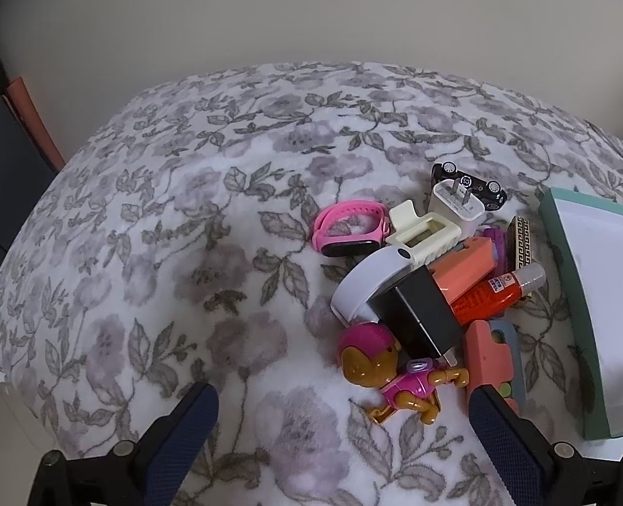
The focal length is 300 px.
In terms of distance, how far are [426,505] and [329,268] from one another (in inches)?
7.37

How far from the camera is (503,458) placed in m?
0.06

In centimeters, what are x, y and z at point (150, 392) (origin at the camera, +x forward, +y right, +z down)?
(19.9, -13.3, 10.5)

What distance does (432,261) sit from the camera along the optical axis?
0.680ft

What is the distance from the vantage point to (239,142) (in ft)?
1.12

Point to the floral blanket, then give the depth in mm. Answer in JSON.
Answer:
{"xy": [149, 265], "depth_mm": 271}

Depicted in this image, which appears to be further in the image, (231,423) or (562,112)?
(562,112)

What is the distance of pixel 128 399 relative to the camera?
0.20 meters

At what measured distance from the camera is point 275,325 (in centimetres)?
21.5

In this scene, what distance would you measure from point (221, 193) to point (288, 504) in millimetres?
288

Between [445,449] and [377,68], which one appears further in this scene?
[377,68]

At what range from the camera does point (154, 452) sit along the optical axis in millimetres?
62

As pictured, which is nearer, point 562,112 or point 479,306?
point 479,306

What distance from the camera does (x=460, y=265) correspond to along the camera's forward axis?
0.612 feet

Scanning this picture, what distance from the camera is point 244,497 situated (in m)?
0.15

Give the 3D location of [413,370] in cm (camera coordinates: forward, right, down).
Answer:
(15.9, 5.9, 6.8)

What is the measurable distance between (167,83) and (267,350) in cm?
73.8

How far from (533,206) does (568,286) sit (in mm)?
100
